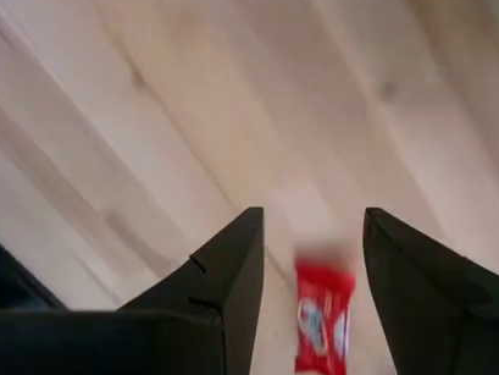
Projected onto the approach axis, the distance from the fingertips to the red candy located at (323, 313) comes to 8.6 centimeters.
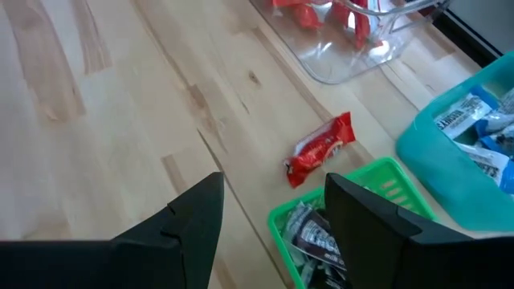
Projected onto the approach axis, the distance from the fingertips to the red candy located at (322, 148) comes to 13.1 centimeters.
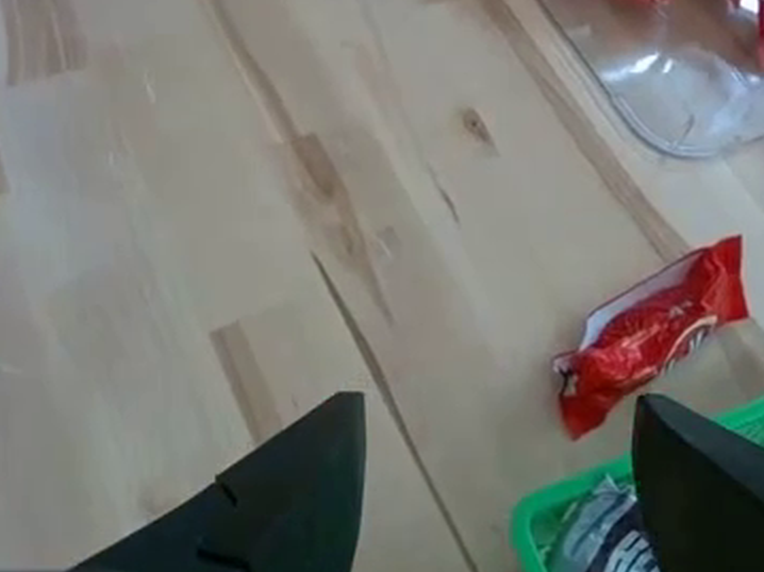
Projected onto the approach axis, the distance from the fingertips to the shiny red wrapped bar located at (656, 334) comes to 12.1 centimeters.
